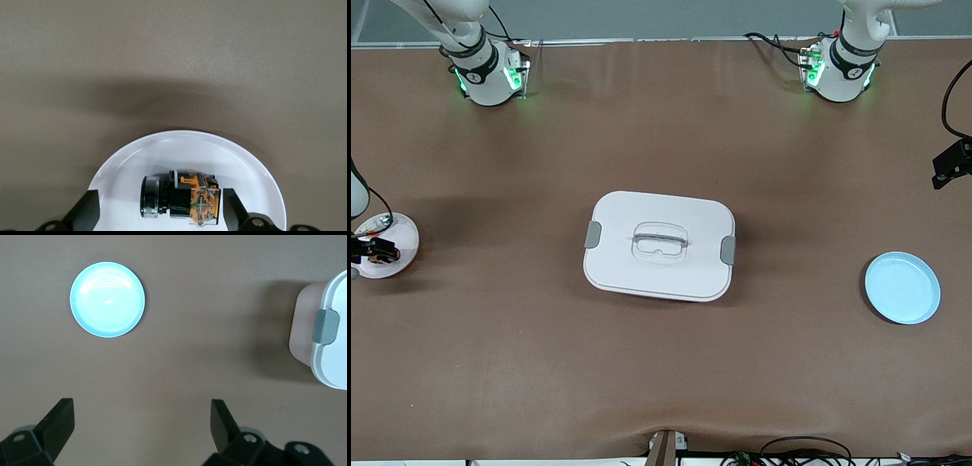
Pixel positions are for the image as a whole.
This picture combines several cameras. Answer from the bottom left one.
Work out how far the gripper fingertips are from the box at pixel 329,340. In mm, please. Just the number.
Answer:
434
